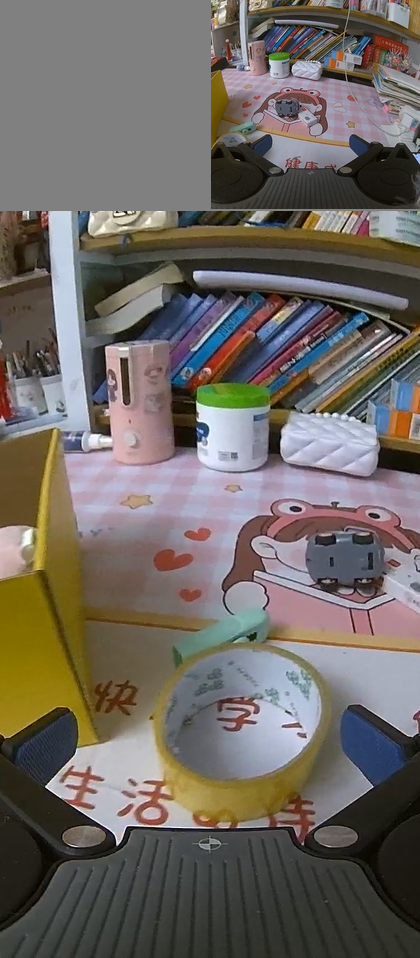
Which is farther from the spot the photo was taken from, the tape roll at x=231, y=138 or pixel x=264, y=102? pixel x=264, y=102
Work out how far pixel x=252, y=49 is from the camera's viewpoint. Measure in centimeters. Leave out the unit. 43.9
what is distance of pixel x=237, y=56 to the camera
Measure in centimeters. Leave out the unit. 72.0
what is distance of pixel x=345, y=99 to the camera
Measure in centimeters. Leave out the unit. 41.5
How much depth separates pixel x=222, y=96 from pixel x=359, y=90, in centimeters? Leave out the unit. 19.0
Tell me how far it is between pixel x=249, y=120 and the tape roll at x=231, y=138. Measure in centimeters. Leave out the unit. 8.9
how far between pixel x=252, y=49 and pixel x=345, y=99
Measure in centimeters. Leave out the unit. 44.4
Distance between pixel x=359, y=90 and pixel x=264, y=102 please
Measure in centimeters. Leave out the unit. 37.5
